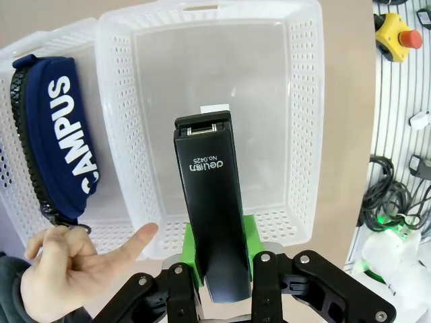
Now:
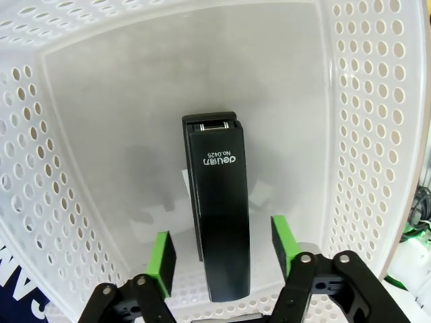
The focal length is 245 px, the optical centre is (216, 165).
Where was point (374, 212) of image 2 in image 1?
[309, 140]
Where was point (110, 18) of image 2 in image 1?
[175, 23]
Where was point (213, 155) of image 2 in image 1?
moved
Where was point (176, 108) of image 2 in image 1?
[201, 72]
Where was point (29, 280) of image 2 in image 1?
[87, 165]
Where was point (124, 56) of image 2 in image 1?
[179, 42]
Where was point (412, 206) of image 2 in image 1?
[388, 199]
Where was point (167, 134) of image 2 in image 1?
[195, 84]
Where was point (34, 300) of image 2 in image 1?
[86, 178]
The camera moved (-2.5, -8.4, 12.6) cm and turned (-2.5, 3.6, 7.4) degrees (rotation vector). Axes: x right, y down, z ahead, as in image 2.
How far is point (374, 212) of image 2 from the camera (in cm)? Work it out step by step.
Same point in image 1: (309, 140)
Lens distortion: too large to triangulate
Depth by eye ≈ 14.2 cm
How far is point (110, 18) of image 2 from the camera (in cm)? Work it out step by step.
Same point in image 1: (175, 23)
Lens distortion: too large to triangulate
Depth by eye ≈ 10.8 cm
